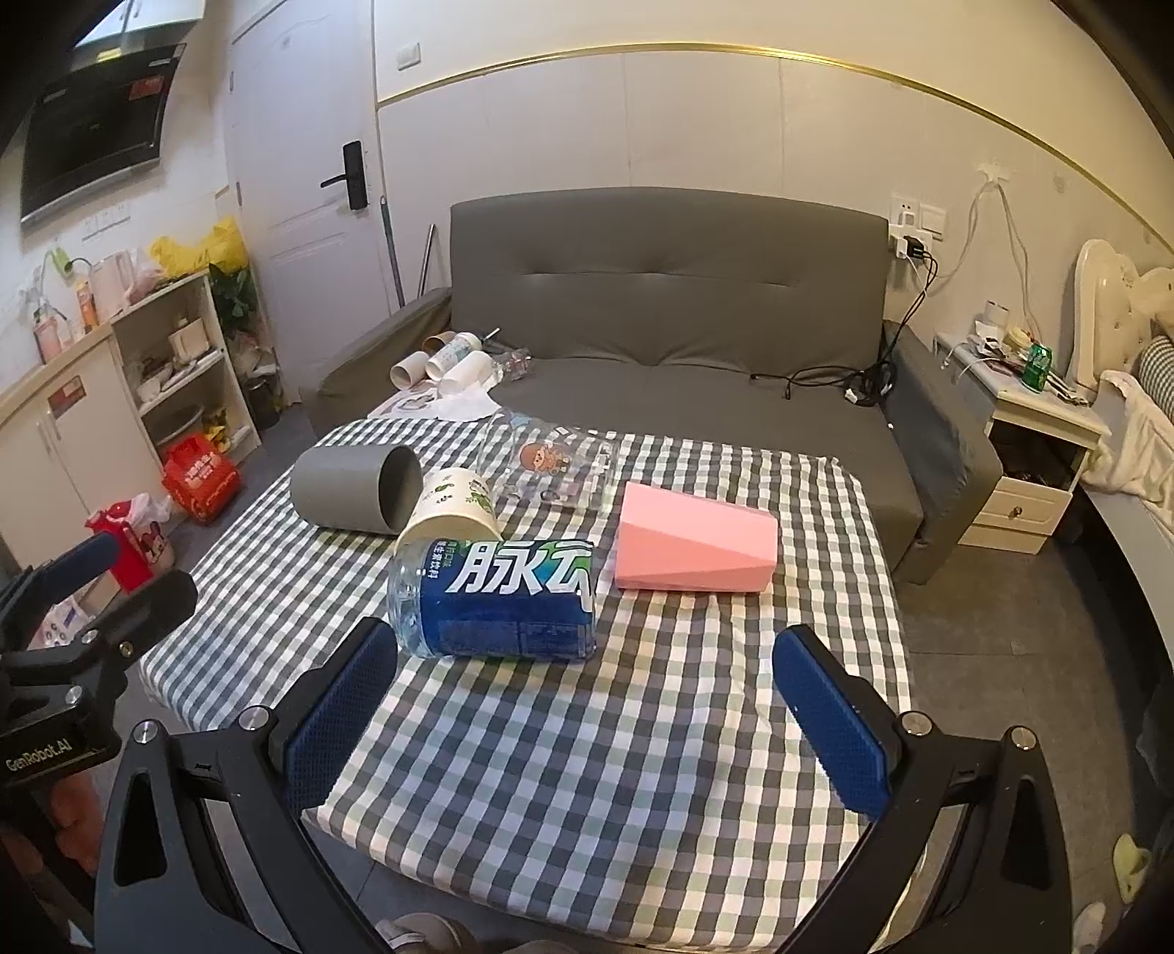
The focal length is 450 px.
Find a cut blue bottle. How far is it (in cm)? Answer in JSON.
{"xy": [500, 599], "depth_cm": 21.8}
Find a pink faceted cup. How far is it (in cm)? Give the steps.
Location: (694, 544)
Endpoints: (689, 591), (705, 498)
Apparent size = sqrt((705 - 689)^2 + (591 - 498)^2) = 94 px
Actual size ≈ 5.8 cm
Distance = focal length * actual size / apparent size = 450 * 5.8 / 94 = 27.8 cm
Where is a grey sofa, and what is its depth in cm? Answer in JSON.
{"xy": [661, 294], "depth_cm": 102.4}
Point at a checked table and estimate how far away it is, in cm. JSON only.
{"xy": [588, 771], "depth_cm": 19.9}
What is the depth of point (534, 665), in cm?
25.2
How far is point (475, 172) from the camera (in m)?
1.05
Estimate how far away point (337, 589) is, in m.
0.30
